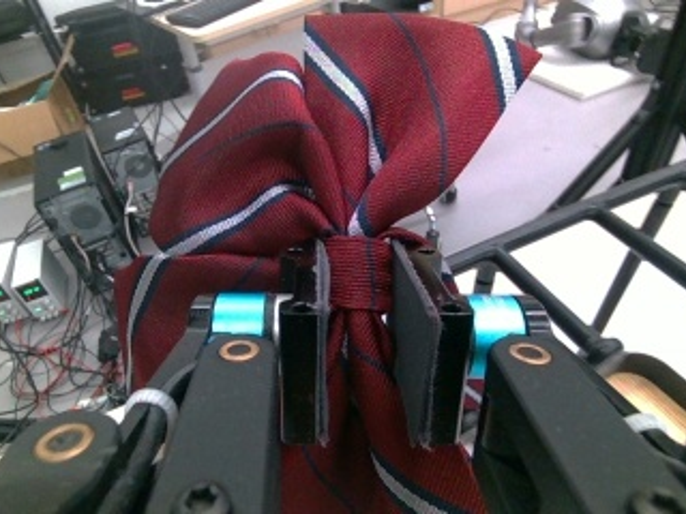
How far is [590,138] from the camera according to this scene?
180.3 centimetres

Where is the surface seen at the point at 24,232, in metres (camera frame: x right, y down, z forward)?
(-1.229, -0.095, 1.705)

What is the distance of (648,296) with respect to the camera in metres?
0.385

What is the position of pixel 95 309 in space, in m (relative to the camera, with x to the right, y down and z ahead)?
(-0.746, 0.158, 1.348)

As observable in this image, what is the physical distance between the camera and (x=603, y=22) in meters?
2.044

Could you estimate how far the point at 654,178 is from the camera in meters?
0.187

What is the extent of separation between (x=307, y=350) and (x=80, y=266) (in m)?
1.445

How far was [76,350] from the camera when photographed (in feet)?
4.119

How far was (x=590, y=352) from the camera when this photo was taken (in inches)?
5.29

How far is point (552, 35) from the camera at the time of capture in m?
2.158

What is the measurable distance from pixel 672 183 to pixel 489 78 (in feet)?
0.459

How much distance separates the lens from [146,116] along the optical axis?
2.294 metres

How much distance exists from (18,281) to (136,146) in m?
0.517

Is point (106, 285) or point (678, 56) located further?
point (106, 285)

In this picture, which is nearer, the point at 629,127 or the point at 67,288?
the point at 629,127

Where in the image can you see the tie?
[329,140]

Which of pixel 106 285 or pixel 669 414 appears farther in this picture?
pixel 106 285

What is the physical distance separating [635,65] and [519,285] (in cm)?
242.4
